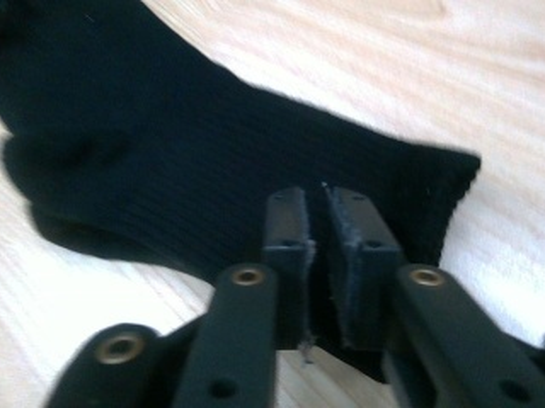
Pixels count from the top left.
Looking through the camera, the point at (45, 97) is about 0.17 m away.
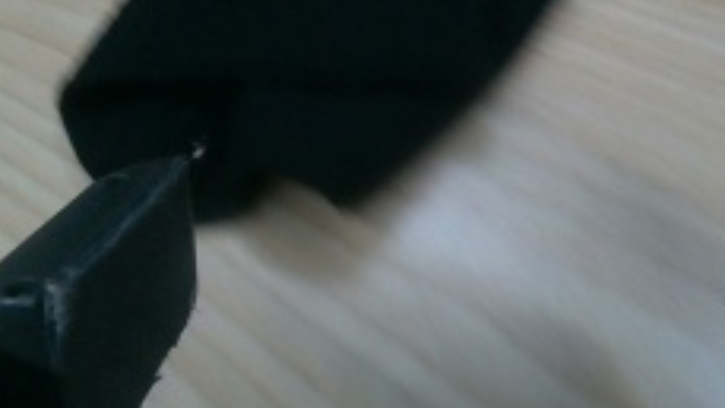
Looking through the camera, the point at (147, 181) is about 0.09 m away.
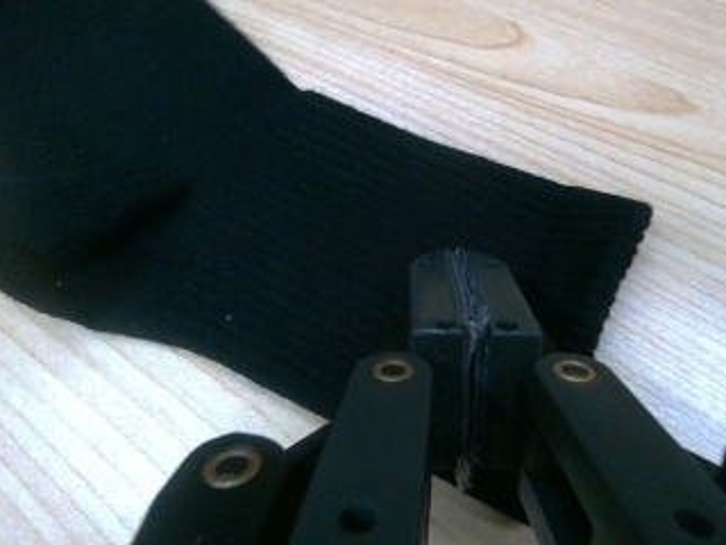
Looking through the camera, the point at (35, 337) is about 0.13 m away.
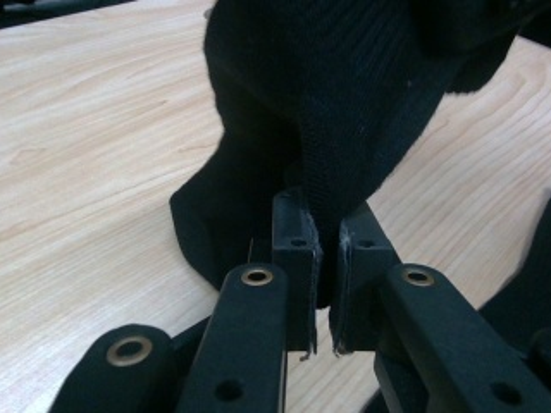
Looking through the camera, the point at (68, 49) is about 0.34 m away.
